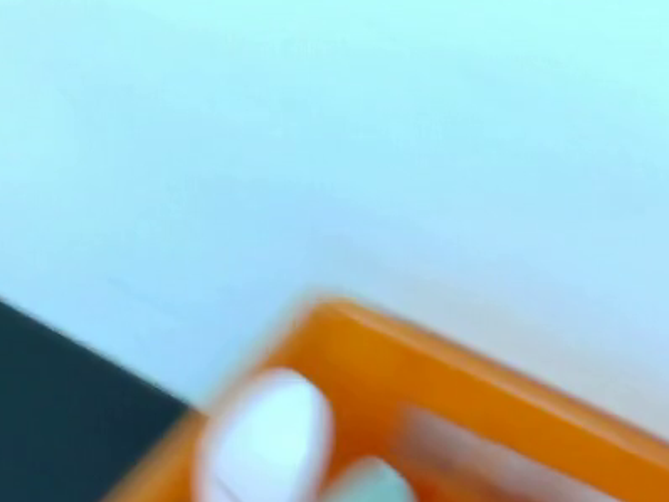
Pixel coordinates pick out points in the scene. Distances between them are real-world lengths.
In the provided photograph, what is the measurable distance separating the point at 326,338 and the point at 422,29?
93 millimetres

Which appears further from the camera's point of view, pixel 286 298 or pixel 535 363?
pixel 286 298

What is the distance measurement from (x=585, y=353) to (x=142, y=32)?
0.18 meters

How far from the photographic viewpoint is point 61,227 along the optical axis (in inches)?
16.85

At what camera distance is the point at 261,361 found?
290 millimetres

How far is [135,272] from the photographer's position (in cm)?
41.7

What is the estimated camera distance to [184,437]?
10.91 inches

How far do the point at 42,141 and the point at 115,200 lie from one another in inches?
1.35

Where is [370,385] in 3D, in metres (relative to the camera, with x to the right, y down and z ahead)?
(0.011, 0.040, 0.303)

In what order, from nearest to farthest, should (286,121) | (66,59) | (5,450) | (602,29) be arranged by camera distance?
(602,29) < (286,121) < (66,59) < (5,450)

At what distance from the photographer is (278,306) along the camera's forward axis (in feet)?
1.25

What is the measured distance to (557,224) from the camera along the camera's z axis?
0.994 ft

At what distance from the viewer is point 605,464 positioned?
0.27 metres

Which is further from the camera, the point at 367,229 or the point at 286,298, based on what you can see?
the point at 286,298

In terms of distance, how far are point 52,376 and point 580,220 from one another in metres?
0.25

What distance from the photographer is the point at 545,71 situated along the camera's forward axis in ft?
0.92

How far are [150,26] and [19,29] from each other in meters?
0.06

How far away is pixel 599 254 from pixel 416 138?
66mm

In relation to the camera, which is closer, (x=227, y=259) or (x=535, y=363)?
(x=535, y=363)

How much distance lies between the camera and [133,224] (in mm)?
405

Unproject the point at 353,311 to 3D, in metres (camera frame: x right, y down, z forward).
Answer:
(0.006, 0.018, 0.297)

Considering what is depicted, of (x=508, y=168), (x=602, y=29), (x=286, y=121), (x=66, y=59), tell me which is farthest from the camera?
(x=66, y=59)

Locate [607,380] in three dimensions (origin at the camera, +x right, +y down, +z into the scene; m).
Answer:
(0.087, 0.041, 0.320)
